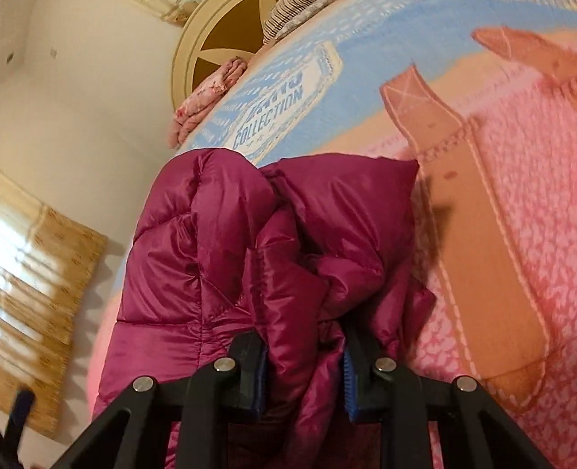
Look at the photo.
### how far away is pixel [325, 106] from the camera in this shot
That's 303 mm.

### In this photo, does pixel [524, 220] lie less than 36 mm from the point the shot was taken from? Write 1 for yes and 0 for no.
0

### Can you tell if pixel [395, 450] is more than 17 mm away from the camera? Write 1 for yes and 0 for no.
1

### Where along the depth axis is pixel [266, 36], counting from the camera?
It's 1122 mm away.

### Guess how far pixel [330, 214] is from the lens.
It's about 108 mm away.

